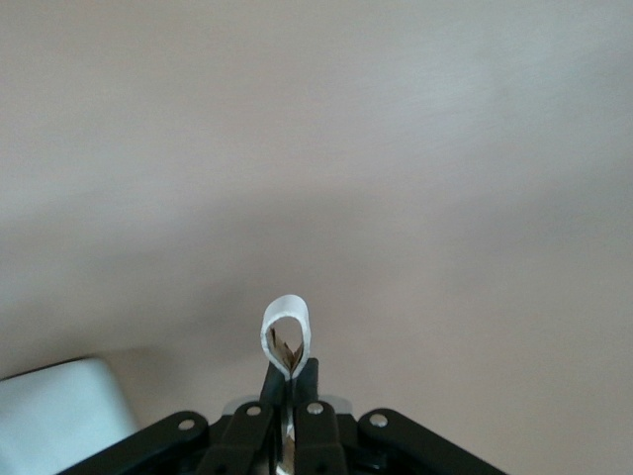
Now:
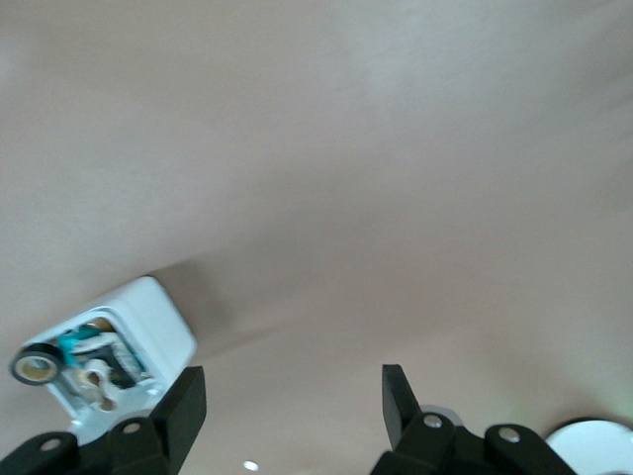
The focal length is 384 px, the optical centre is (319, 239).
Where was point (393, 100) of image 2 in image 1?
[543, 142]
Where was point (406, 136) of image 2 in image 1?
[553, 202]
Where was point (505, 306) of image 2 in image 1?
out of view
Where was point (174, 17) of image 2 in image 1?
out of view
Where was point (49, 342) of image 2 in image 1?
out of view
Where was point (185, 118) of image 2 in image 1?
[196, 125]
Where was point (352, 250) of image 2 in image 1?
[432, 370]
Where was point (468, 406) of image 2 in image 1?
out of view
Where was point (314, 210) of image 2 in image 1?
[381, 299]
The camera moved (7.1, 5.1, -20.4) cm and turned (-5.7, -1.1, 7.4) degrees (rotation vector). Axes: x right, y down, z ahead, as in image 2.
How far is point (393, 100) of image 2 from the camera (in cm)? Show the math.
Same point in image 1: (543, 142)
Lens distortion: small
Without the rotation = (543, 142) rotated by (5.7, 1.1, -7.4) degrees = (543, 69)
Shift in x = 543 − 393 = 150 px
Pixels from centre = 543 − 319 = 224 px
Depth = (focal length × move right − pixels from centre × move ahead) ÷ shift = (384 × 7.1 − 224 × (-20.4)) ÷ 150 = (2726.4 − (-4569.6)) ÷ 150 = 7296 ÷ 150 = 48.6 cm
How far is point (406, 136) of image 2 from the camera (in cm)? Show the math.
Same point in image 1: (553, 202)
Lens distortion: small
Without the rotation = (553, 202) rotated by (5.7, 1.1, -7.4) degrees = (558, 131)
Shift in x = 558 − 406 = 152 px
Pixels from centre = 558 − 319 = 239 px
Depth = (focal length × move right − pixels from centre × move ahead) ÷ shift = (384 × 7.1 − 239 × (-20.4)) ÷ 152 = (2726.4 − (-4875.6)) ÷ 152 = 7602 ÷ 152 = 50.0 cm
